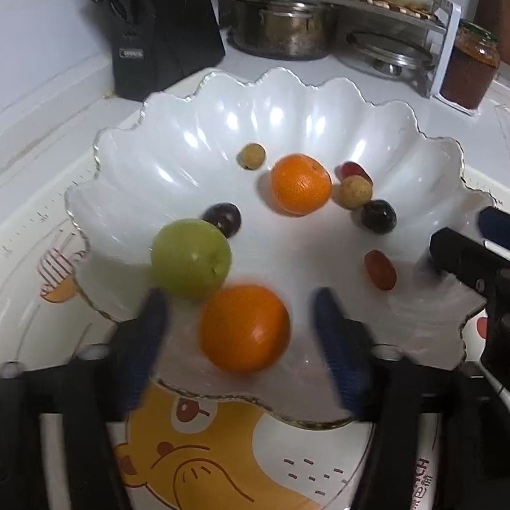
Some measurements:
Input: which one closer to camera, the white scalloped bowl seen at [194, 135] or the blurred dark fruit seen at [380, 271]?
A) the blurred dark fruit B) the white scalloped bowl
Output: A) the blurred dark fruit
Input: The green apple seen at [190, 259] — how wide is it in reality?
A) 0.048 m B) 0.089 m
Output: A) 0.048 m
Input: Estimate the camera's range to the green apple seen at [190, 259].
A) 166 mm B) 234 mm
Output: A) 166 mm
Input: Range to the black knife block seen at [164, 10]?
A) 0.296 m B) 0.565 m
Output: A) 0.296 m
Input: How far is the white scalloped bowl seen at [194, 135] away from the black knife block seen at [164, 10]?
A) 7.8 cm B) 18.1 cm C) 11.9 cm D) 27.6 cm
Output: B) 18.1 cm
